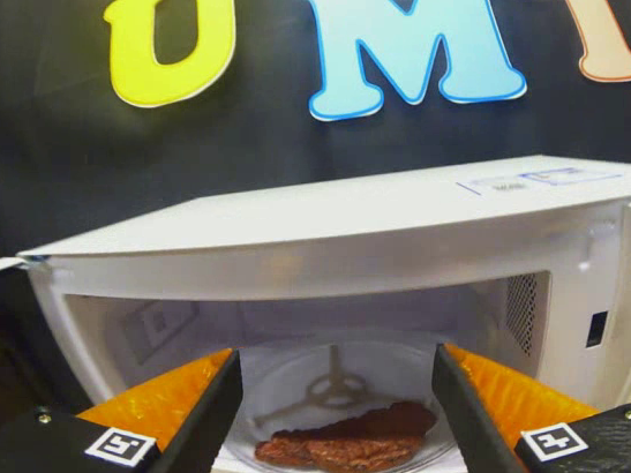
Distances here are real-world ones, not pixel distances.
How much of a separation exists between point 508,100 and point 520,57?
0.090 metres

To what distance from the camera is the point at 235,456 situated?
0.225 m

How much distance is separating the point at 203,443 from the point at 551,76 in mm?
637

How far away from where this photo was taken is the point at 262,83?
0.534 meters

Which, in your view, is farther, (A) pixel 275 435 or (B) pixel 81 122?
(B) pixel 81 122

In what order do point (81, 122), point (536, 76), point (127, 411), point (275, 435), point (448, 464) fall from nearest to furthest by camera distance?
point (127, 411), point (448, 464), point (275, 435), point (536, 76), point (81, 122)

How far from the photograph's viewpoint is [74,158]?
604 mm

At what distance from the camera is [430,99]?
495 millimetres

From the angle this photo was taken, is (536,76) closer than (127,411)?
No

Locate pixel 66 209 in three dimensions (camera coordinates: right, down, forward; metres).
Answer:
(-0.489, -0.049, 0.622)

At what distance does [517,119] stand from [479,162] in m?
0.099

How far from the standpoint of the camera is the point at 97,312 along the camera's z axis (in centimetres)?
21.6

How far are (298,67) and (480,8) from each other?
0.315 metres

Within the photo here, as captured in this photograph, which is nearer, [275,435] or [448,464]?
[448,464]

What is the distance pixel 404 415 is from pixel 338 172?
401 mm

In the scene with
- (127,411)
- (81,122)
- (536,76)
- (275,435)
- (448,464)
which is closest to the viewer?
(127,411)

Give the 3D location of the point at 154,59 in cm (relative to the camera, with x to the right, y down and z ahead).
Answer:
(-29.5, -35.1, 55.7)

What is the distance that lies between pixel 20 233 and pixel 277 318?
25.49 inches

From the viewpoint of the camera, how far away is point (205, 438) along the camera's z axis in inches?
4.02

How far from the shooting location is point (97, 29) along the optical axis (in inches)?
21.99

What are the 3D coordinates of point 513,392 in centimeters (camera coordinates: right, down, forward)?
(6.4, 6.2, 10.3)

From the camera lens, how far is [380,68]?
49.8cm

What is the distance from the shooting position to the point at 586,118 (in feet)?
1.475
